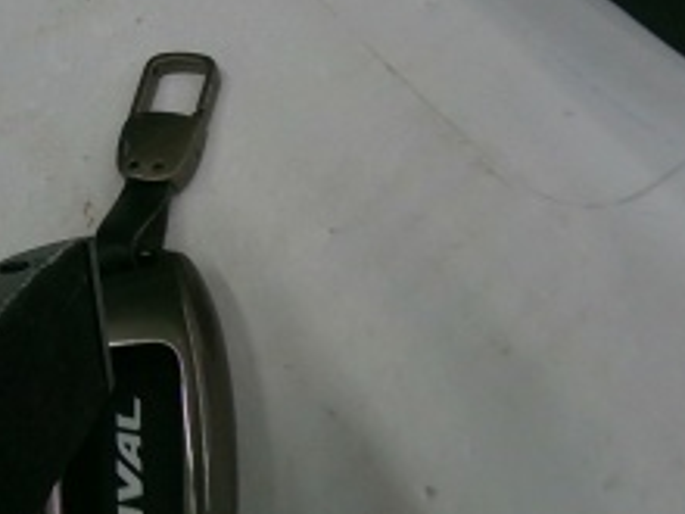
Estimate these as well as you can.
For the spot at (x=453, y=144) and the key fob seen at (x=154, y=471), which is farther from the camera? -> The spot at (x=453, y=144) is farther.
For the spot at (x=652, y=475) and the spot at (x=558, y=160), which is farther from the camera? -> The spot at (x=558, y=160) is farther.
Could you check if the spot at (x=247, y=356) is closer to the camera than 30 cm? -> Yes
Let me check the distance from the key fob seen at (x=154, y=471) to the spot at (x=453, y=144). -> About 10.6 cm apart.
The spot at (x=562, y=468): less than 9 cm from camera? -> No
